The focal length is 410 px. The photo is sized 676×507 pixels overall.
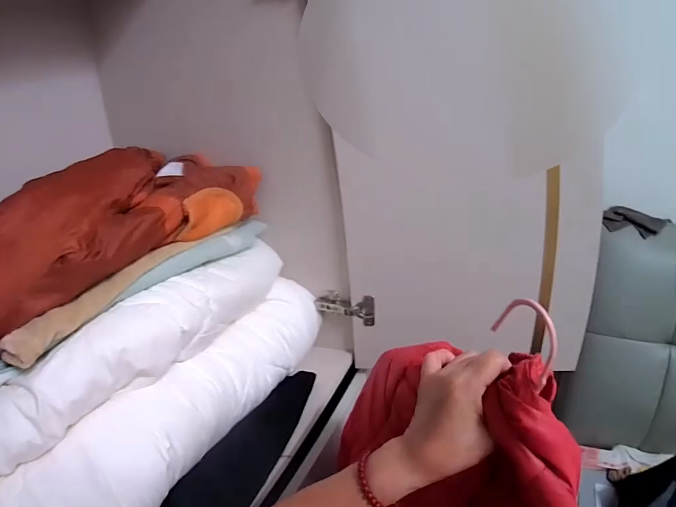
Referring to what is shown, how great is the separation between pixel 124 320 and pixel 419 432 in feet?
1.159

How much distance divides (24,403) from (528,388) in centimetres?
46.0

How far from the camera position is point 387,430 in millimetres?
425

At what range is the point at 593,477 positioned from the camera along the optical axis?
78.9cm

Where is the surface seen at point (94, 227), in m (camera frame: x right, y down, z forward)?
(-0.280, -0.037, 0.417)

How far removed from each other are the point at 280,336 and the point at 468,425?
0.449 meters

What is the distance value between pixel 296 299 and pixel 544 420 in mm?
558

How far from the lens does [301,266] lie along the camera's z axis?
76.9 cm

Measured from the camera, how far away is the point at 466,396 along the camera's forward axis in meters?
0.281

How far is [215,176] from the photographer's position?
61.7cm

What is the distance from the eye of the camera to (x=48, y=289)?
36.1 centimetres

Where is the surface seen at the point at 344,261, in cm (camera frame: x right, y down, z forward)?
(1.1, 1.4, 72.6)

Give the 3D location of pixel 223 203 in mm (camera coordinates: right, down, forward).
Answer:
(-177, -81, 623)

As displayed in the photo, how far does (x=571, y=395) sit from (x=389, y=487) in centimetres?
88.3

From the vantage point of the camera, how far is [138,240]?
45.2 centimetres

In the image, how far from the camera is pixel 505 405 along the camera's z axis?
26.1cm

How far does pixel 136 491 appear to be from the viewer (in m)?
0.354
